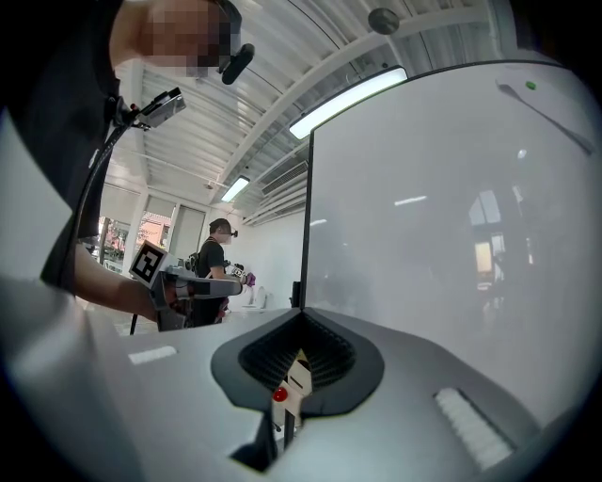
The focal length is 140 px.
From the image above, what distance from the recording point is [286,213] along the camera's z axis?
10.647 feet

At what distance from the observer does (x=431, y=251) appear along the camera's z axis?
0.19m

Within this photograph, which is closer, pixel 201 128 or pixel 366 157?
pixel 366 157

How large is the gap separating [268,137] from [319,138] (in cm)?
164.3

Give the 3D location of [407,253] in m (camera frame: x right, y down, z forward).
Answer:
(0.181, 0.026, 0.215)

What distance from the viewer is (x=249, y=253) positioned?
4.17 m

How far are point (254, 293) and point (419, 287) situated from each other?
394.8cm

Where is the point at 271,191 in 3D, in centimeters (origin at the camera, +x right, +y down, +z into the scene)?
(-60.6, -89.0, 256.0)

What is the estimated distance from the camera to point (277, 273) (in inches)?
121.70

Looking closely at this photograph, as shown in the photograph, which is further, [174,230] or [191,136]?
[174,230]

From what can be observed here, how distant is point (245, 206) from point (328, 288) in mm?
4005

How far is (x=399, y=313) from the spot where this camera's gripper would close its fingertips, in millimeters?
213

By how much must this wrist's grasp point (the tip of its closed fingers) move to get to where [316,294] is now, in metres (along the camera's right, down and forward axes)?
(0.039, 0.082, 0.227)

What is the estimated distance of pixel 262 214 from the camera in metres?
3.42

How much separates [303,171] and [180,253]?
12.295ft

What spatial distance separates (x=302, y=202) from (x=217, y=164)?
71.39 inches

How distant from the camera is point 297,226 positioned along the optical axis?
2966 millimetres

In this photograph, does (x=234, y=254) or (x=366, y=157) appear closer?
(x=366, y=157)

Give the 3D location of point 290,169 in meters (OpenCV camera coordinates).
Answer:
(-0.209, -1.075, 2.080)

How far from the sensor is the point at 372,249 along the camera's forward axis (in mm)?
262

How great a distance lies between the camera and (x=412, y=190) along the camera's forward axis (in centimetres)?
22.2

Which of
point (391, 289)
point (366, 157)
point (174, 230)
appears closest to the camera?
point (391, 289)

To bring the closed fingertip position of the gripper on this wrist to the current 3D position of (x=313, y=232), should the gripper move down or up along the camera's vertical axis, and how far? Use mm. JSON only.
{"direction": "up", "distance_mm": 71}

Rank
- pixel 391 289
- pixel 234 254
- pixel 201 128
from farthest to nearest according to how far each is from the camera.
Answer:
pixel 234 254 → pixel 201 128 → pixel 391 289

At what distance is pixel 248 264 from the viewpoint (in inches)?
160.73

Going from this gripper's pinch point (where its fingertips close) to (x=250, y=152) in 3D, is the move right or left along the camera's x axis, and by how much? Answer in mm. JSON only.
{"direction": "left", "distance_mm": 791}

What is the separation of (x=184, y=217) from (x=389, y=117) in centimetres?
460.3
